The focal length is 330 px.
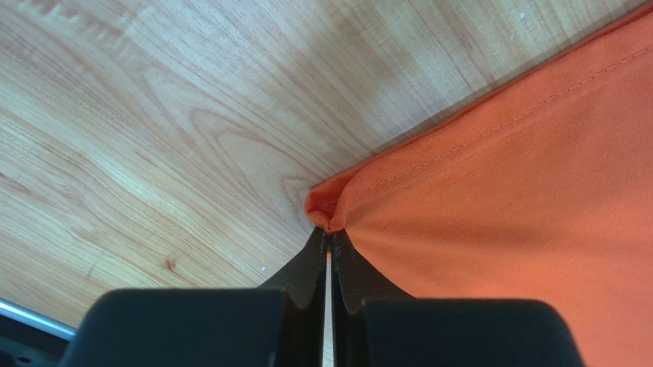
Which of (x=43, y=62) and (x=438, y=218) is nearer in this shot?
(x=43, y=62)

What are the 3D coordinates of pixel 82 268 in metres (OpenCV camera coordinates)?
(-0.126, 0.042, 0.166)

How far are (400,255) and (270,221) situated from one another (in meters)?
0.063

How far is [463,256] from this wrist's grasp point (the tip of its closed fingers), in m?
0.068

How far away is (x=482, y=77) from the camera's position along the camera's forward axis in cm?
11.4

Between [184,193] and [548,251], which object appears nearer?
[184,193]

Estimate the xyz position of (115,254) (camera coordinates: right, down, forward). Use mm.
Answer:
(-106, 33, 161)

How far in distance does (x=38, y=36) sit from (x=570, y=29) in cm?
17.2

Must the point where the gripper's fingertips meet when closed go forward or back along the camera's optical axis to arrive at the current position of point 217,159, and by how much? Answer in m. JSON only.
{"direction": "back", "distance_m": 0.018}

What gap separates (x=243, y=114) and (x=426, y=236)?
3.76 inches

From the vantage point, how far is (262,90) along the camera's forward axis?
116 millimetres

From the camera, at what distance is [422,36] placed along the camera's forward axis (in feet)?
0.351

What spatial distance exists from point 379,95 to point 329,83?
18 mm

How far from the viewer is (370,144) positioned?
0.129 meters

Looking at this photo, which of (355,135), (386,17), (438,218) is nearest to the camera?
(386,17)

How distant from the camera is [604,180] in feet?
0.451

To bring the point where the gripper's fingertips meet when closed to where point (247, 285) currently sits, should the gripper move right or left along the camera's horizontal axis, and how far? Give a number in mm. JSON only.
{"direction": "left", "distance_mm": 43}

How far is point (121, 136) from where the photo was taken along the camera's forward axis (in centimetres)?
12.5

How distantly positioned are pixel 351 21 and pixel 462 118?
0.053 meters

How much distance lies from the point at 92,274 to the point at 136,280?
0.072ft

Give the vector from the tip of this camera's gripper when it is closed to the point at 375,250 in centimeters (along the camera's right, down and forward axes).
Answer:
(2.1, 1.1, 0.6)

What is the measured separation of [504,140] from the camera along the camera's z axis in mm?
127

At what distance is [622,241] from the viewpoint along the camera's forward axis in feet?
0.518

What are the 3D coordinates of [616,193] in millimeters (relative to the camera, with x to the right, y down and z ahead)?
(123, 3, 141)

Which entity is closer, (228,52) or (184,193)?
(228,52)

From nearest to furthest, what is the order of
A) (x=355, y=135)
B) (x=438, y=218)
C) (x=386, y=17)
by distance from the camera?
(x=386, y=17)
(x=355, y=135)
(x=438, y=218)

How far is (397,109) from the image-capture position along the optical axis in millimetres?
121
